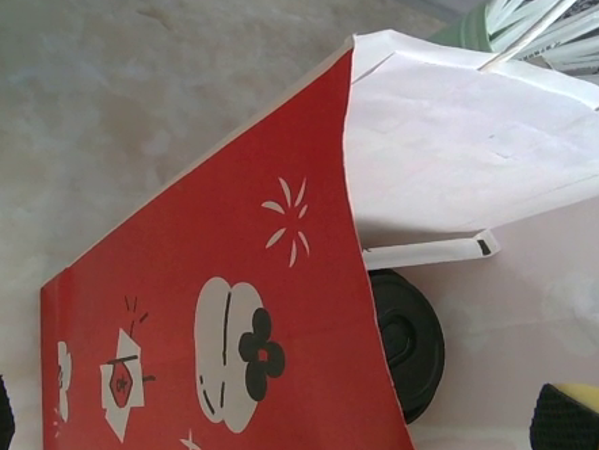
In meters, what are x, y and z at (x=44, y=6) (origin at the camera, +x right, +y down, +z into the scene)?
(-0.173, -0.148, 0.346)

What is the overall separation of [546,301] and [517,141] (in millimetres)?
111

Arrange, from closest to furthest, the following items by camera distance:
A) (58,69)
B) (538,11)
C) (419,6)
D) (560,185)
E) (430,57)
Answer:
(430,57)
(560,185)
(58,69)
(538,11)
(419,6)

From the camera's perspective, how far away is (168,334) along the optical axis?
16.8 centimetres

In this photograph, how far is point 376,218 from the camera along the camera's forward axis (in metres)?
0.283

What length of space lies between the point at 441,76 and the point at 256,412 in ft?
0.329

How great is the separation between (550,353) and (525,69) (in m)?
0.176

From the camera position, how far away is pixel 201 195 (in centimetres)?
15.5

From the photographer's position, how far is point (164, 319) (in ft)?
0.560

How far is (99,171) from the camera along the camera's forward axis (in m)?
0.341

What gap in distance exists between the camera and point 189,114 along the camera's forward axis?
395mm

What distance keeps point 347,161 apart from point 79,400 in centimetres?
15.3

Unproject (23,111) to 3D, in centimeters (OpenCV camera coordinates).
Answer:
(-17.2, -7.1, 32.0)

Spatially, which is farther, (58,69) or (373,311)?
(58,69)

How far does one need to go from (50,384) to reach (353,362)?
225 mm

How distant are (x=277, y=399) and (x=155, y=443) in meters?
0.068

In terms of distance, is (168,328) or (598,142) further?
(598,142)

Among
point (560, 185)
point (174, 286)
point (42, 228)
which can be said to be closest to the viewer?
point (174, 286)

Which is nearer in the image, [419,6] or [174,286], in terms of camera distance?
[174,286]

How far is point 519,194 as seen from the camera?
0.880 ft

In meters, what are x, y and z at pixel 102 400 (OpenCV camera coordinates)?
(-0.077, 0.069, 0.206)

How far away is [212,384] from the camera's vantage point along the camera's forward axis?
14.8 centimetres

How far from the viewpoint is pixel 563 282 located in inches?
10.89
